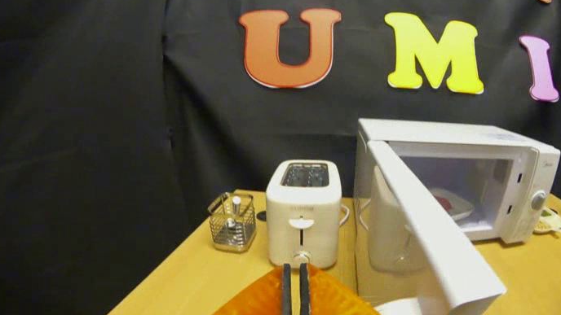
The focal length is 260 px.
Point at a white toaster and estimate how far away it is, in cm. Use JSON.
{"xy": [304, 211], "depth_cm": 35.7}
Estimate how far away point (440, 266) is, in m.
0.106
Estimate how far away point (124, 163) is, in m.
0.588
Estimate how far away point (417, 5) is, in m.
0.640
